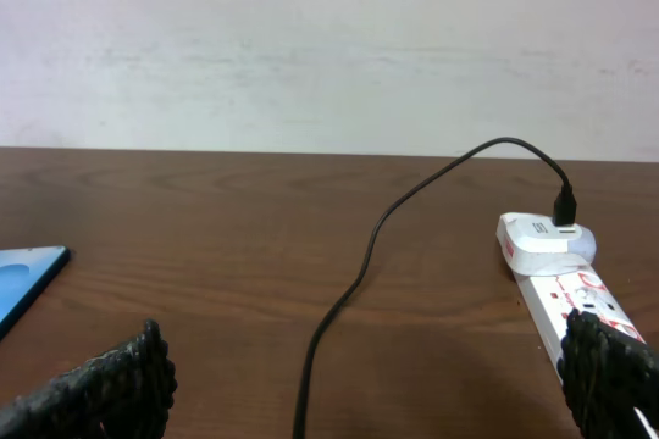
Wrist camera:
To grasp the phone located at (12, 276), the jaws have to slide left.
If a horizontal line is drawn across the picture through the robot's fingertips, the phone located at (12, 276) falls above it.
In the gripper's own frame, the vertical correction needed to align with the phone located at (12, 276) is 125 mm down.
